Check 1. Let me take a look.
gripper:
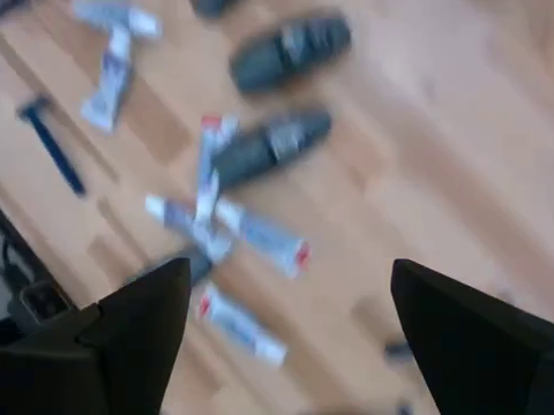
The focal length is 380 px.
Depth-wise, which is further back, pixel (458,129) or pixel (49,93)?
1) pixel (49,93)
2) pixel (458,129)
1)
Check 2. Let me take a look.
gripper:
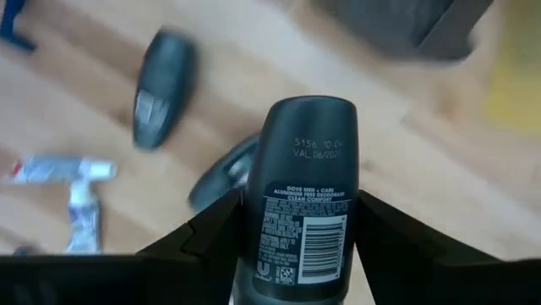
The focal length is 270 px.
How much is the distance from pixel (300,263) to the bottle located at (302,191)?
20 mm.
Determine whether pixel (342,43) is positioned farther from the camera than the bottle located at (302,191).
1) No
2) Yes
2)
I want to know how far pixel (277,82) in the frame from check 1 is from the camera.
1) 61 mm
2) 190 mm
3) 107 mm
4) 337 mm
4)
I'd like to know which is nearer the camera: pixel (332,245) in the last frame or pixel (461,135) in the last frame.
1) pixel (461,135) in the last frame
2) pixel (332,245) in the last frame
2)
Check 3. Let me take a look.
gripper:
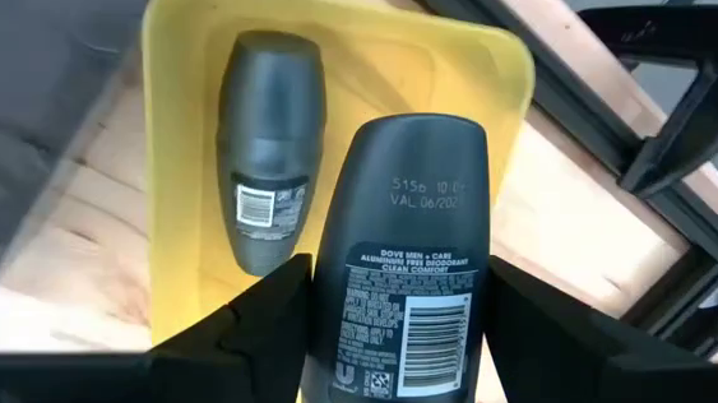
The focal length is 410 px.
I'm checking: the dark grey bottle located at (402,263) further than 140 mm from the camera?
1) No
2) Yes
1)
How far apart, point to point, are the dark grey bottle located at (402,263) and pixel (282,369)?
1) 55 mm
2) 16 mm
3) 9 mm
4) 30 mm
4)
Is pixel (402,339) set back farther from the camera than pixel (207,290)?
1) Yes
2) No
2)
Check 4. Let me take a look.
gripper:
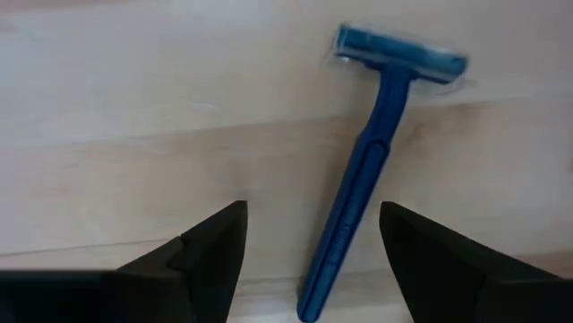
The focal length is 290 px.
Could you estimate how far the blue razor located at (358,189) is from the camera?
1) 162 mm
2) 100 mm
2)
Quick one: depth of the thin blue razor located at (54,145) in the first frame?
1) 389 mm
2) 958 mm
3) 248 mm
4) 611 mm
1)
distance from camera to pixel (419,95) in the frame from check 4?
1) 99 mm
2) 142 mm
1)
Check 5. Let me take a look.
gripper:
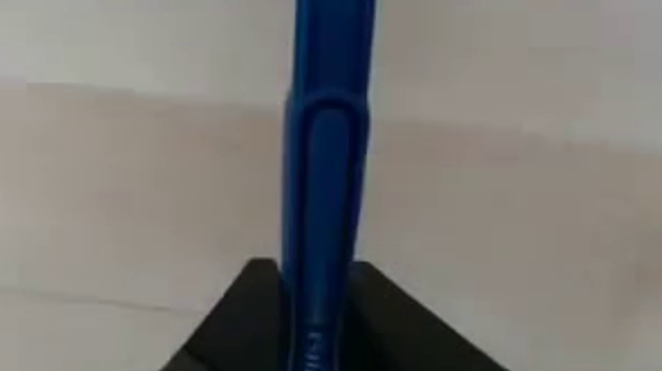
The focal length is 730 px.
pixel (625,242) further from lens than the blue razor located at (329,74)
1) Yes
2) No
1)
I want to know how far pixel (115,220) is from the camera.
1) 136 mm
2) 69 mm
1)
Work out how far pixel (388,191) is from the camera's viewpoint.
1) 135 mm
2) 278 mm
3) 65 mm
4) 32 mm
1)
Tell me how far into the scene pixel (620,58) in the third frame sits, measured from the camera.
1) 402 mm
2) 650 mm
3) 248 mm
3)
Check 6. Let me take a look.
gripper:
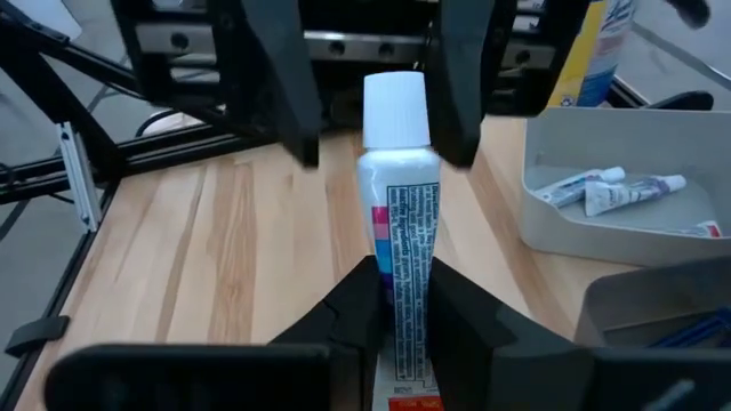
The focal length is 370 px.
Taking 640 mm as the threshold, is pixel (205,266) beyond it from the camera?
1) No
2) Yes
1)
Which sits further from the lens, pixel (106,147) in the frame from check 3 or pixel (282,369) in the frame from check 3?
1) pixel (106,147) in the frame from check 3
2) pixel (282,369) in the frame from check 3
1)
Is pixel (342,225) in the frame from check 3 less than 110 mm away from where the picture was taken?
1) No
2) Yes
2)
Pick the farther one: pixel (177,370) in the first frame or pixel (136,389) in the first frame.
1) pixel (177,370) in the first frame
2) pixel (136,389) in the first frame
1)
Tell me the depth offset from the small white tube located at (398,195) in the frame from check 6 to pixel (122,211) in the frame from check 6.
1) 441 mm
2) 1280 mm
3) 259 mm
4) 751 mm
1)
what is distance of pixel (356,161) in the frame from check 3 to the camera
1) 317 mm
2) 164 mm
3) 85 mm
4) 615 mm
3)
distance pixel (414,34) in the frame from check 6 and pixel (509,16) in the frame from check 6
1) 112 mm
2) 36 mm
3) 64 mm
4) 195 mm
2)
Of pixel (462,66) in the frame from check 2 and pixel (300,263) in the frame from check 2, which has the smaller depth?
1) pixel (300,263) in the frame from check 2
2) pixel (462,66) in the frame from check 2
1)
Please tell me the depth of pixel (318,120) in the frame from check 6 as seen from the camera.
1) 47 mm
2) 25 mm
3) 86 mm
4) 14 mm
3)
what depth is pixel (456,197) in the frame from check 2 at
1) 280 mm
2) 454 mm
1)
